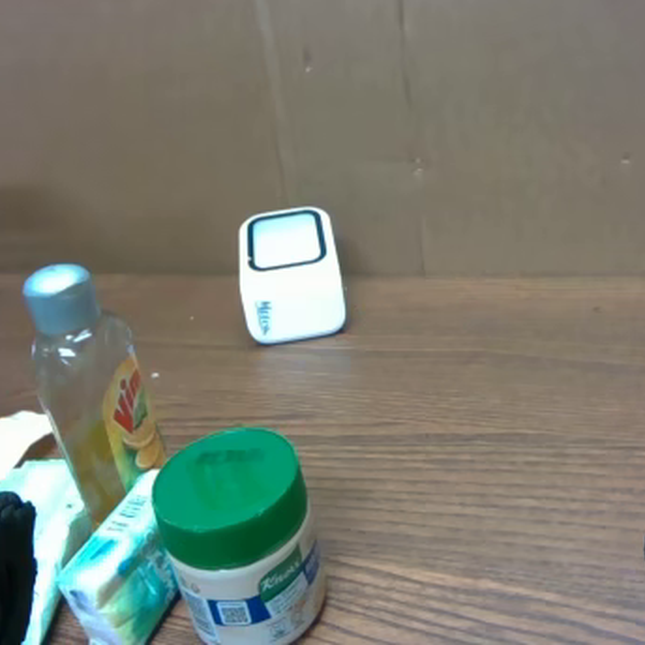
Looking at the image, is the jar seen at (229, 488) situated on the gripper's left or right?
1. right 2. left
Answer: 2.
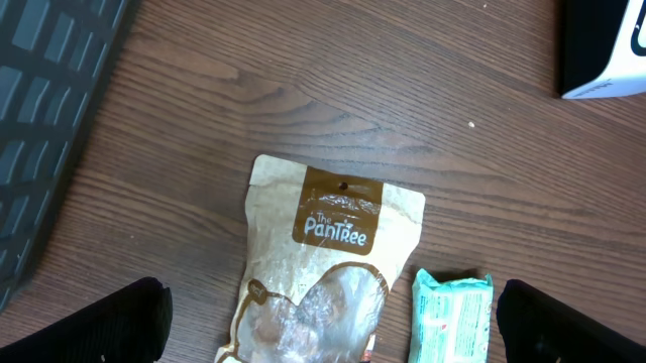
Looking at the image, is the packet seen at (451, 304) situated on the gripper's left or right?
1. right 2. left
Answer: 1.
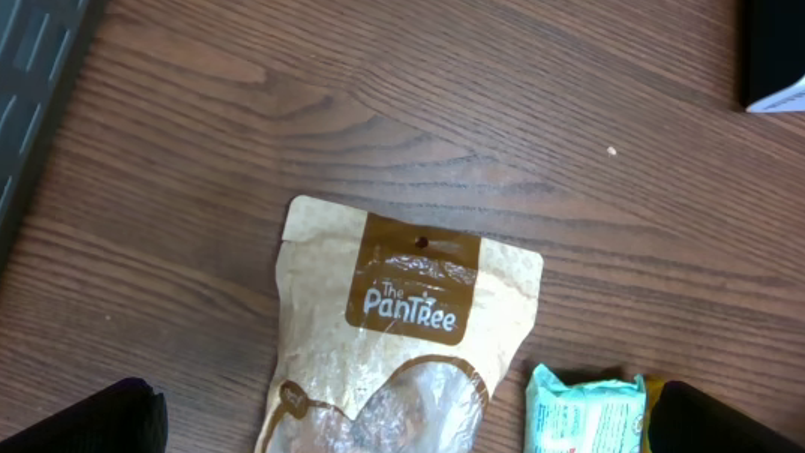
Looking at the image, is the packet seen at (586, 417) situated on the gripper's left or right?
1. right 2. left
Answer: 1.
